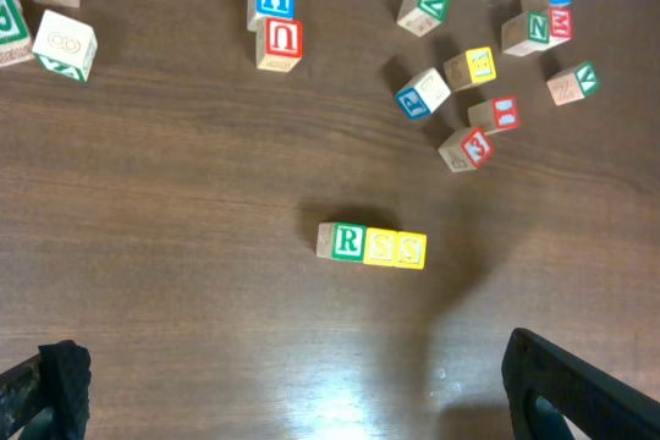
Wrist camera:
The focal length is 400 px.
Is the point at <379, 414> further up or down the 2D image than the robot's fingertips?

Down.

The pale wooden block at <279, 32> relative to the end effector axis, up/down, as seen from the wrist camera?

Up: 6.9 centimeters.

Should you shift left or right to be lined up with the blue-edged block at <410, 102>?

Right.

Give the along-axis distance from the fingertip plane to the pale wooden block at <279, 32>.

About 27.1 centimeters.

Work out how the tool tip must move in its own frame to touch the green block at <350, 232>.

Right: 5.5 centimeters, down: 8.0 centimeters, forward: 21.9 centimeters.

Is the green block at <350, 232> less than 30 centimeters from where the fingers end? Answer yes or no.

Yes.

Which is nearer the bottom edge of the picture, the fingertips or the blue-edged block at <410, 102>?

The fingertips.

